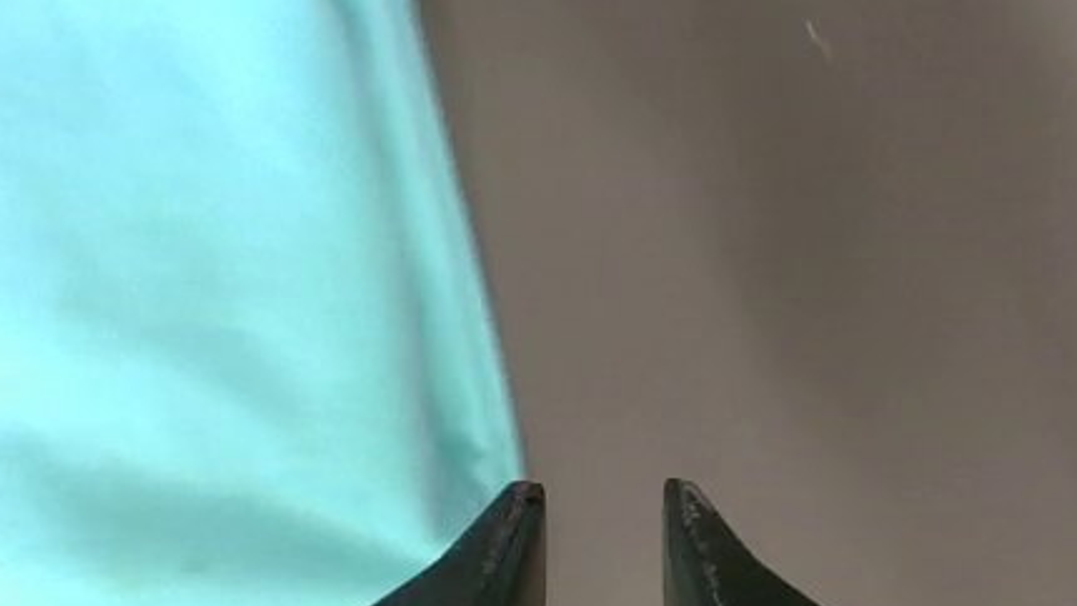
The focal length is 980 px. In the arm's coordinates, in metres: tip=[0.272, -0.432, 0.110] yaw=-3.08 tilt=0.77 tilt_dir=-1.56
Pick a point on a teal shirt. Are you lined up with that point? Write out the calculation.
Teal shirt: at (83, 229)
Where the gripper would land if it went straight down: (585, 419)
Error right in the picture ≈ -0.105 m
Error up in the picture ≈ 0.047 m
Picture right, in the arm's axes = (cos(yaw), sin(yaw)) = (cos(-3.08), sin(-3.08)) = (-0.998, -0.062)
Picture up, in the arm's axes = (-sin(yaw), cos(yaw)) = (0.062, -0.998)
Move = error right * picture right + error up * picture up = -0.105 * (-0.998, -0.062) + 0.047 * (0.062, -0.998) = (0.108, -0.040) m
Goal = tip + move = (0.272, -0.432) + (0.108, -0.040) = (0.380, -0.472) m
Distance to move = sqrt(0.108^2 + (-0.040)^2) = 0.115 m
Lined up (within 0.02 m)? 0.115 >= 0.02, so no
